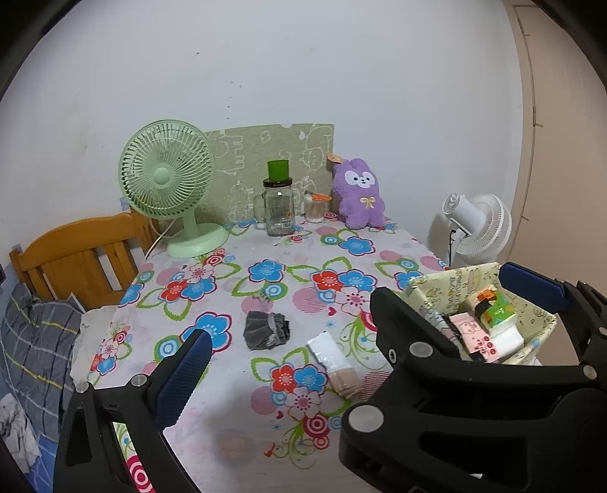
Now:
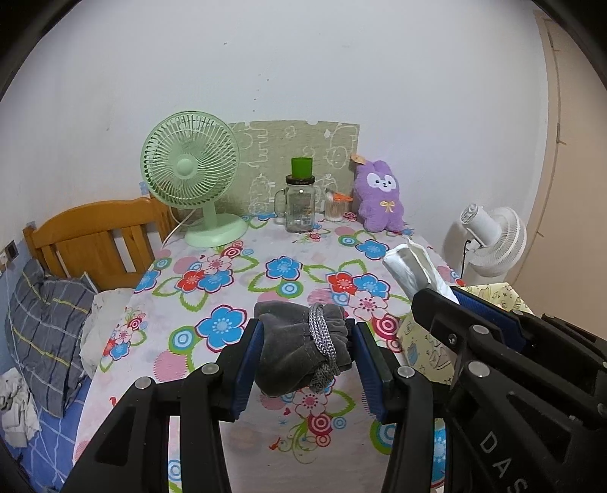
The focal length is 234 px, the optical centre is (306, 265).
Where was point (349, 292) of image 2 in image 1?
[335, 288]
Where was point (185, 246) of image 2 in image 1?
[167, 258]
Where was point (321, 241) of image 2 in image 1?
[303, 242]
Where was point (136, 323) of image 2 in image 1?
[121, 336]
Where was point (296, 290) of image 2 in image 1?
[281, 291]
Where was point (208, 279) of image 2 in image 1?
[191, 288]
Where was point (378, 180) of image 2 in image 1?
[356, 177]
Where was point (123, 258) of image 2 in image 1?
[109, 276]
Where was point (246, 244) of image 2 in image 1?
[228, 251]
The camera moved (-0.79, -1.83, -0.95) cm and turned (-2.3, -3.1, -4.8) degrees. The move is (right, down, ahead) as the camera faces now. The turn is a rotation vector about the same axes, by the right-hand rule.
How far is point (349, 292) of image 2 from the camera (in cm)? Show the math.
In image 1: (335, 288)
Lens distortion: small
With the camera's turn undone = (335, 288) rotated by (2.3, 3.1, 4.8) degrees = (346, 282)
Disparity in y = 282 - 292 = -10 px
Pixels from centre = 282 - 265 = 17 px
Depth = (focal length · move down - pixels from centre · move ahead) / disparity = (234 · (-1.83) - 17 · (-0.95)) / (-10) = (-428.22 - (-16.15)) / (-10) = -412.07 / (-10) = 41.2 cm
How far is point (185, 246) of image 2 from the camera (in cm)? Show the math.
In image 1: (167, 258)
Lens distortion: too large to triangulate
Estimated depth ≈ 54.1 cm
